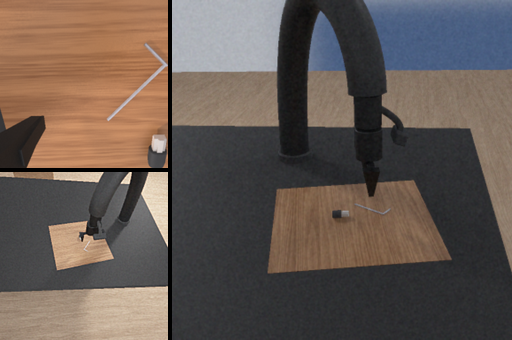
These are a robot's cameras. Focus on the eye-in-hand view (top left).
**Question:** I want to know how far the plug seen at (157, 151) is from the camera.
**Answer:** Around 152 mm.

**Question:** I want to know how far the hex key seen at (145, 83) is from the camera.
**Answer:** Around 140 mm.

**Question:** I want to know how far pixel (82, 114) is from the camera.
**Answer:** Around 161 mm.

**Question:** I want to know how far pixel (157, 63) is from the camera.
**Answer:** Around 135 mm.

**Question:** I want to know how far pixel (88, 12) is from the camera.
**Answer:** Around 128 mm.

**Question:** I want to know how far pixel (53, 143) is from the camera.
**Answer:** Around 177 mm.

